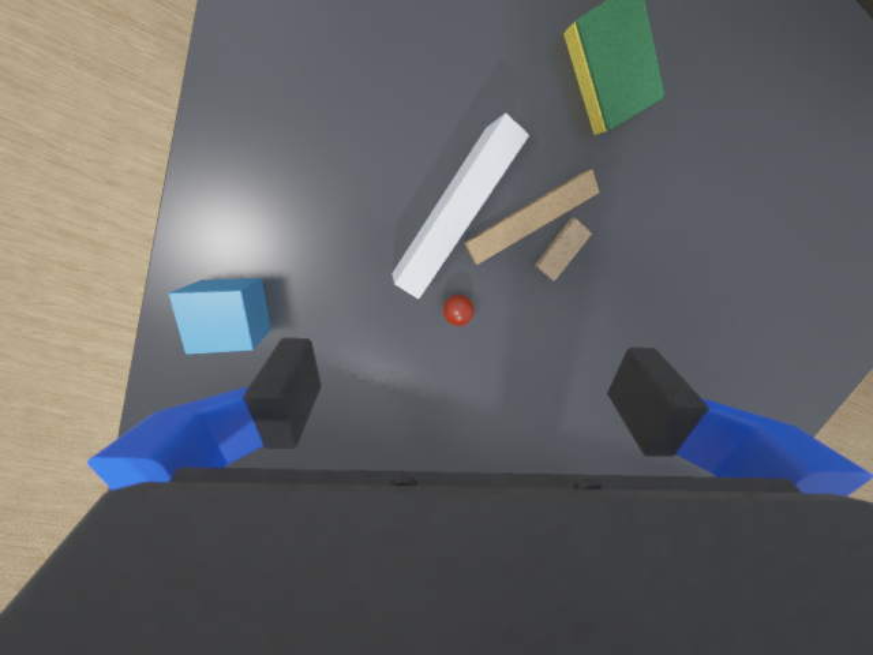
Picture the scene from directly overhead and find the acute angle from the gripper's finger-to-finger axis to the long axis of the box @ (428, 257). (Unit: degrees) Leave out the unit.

57

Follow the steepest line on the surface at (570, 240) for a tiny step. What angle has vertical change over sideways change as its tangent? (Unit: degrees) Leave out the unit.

1

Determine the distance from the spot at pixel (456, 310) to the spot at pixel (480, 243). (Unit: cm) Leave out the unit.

7

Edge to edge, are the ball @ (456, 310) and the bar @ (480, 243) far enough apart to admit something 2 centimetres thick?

Yes.

